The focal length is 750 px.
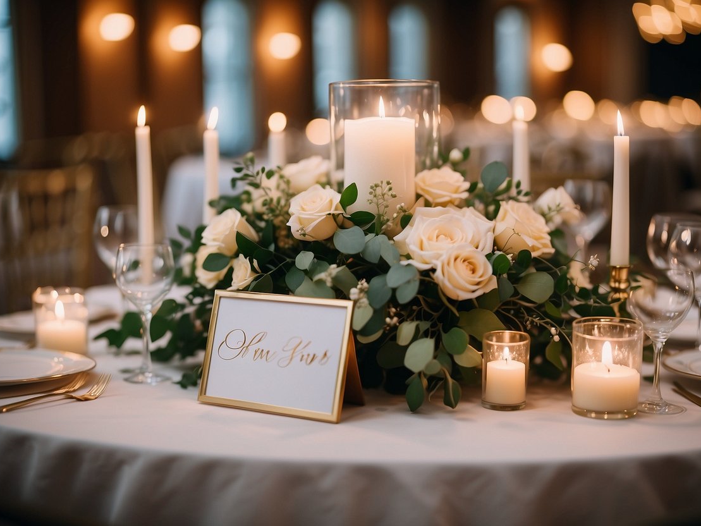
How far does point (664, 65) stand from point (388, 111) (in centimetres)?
1210

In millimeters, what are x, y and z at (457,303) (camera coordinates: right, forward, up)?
(158, 1112, -60)

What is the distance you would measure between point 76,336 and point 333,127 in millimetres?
607

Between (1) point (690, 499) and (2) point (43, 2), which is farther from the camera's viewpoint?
(2) point (43, 2)

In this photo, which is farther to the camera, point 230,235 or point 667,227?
point 667,227

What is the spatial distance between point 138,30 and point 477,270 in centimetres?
870

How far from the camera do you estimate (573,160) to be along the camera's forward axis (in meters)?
4.22

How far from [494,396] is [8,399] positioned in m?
0.71

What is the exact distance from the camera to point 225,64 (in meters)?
10.6

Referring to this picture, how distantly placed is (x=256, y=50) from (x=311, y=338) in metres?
10.1

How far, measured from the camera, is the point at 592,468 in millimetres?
861

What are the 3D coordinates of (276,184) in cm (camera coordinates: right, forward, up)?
(-13, 130, 13)

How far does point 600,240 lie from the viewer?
447cm

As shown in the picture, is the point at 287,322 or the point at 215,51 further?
the point at 215,51

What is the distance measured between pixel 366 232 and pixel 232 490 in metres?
0.46

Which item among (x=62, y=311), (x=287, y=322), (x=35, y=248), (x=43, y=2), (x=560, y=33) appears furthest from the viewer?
(x=560, y=33)

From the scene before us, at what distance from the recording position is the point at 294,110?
10894 millimetres

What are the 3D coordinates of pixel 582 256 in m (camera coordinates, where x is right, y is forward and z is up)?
(0.57, 1.86, 0.01)

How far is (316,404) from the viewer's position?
101 cm

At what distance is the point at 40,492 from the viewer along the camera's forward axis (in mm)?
955

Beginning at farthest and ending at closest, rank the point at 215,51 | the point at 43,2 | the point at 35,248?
the point at 215,51 → the point at 43,2 → the point at 35,248

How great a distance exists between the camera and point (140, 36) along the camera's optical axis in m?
8.89

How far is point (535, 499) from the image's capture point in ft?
2.79
